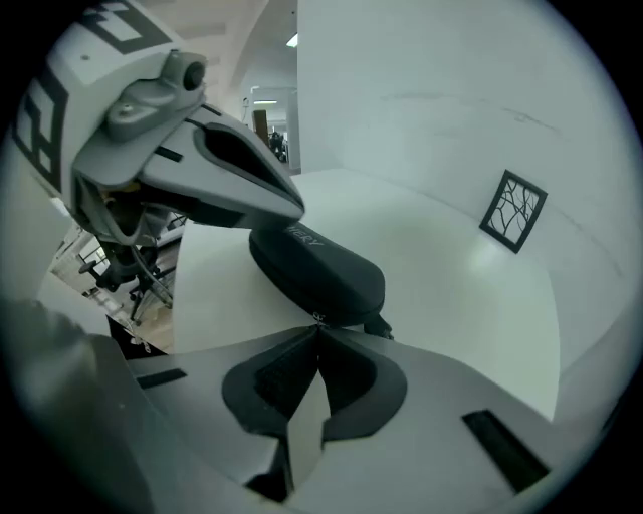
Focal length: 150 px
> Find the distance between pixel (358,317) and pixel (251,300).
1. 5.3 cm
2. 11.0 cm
2
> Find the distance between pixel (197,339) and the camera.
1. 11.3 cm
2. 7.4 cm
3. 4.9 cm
1
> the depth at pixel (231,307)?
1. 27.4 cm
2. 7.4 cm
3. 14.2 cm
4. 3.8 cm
3
